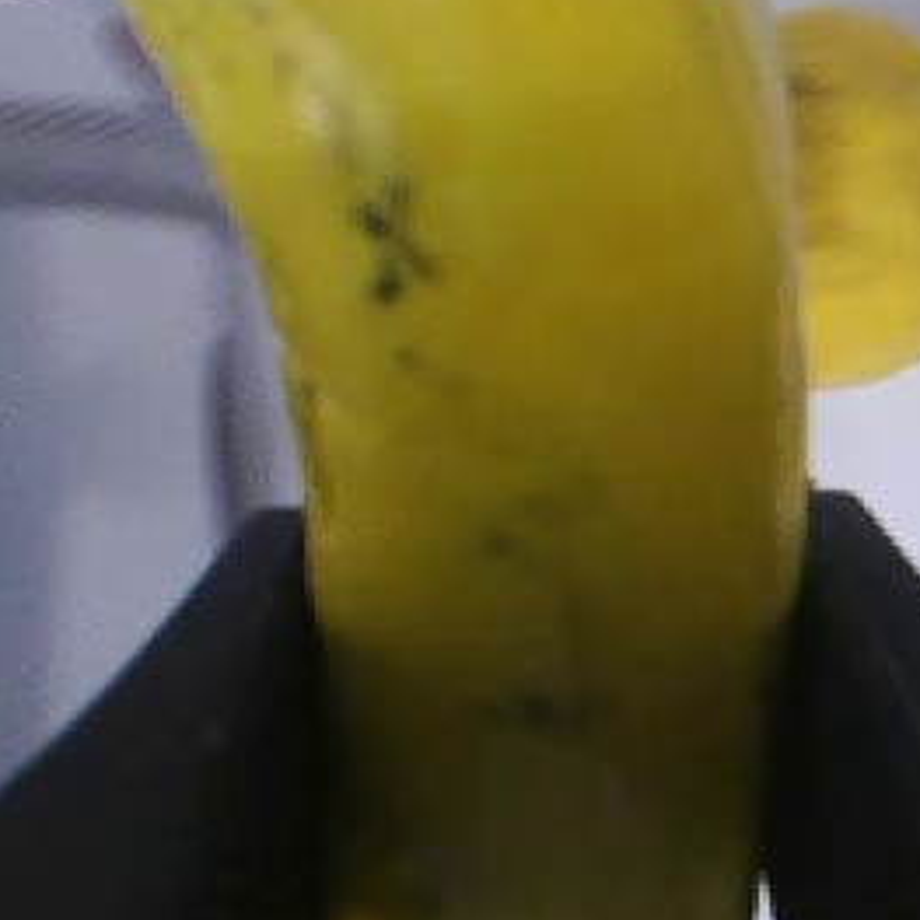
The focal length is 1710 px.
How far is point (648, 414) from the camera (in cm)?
8.8
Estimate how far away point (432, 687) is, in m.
0.094
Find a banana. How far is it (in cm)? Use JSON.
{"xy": [484, 243], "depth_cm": 8.3}
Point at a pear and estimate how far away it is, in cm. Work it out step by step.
Pixel: (890, 194)
Edges: (888, 19), (916, 364)
Apparent size = sqrt((916 - 888)^2 + (364 - 19)^2) = 346 px
True size ≈ 6.1 cm
Depth = focal length * true size / apparent size = 1710 * 6.1 / 346 = 30.1 cm
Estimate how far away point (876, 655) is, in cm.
9.3
